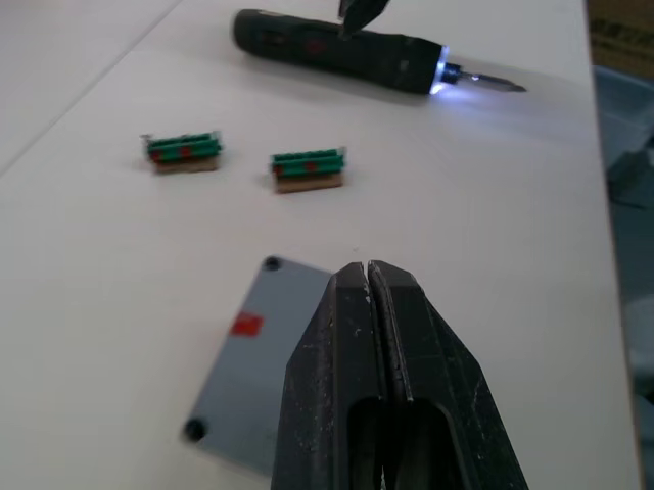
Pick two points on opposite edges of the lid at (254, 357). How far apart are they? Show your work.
Physical span: about 7.6 cm
Opposite edges: (225, 458), (284, 259)
Span in pixels = sqrt((284 - 225)^2 + (458 - 259)^2) = 208 px
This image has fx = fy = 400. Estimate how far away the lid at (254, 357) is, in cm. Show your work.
Depth = focal length * physical span / span in pixels = 400 * 7.6 / 208 = 14.6 cm
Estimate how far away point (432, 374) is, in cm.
6.2
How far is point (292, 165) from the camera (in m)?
0.26
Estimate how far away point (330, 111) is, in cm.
31.1
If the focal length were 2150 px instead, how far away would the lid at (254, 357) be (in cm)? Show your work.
Depth = focal length * physical span / span in pixels = 2150 * 7.6 / 208 = 78.6 cm
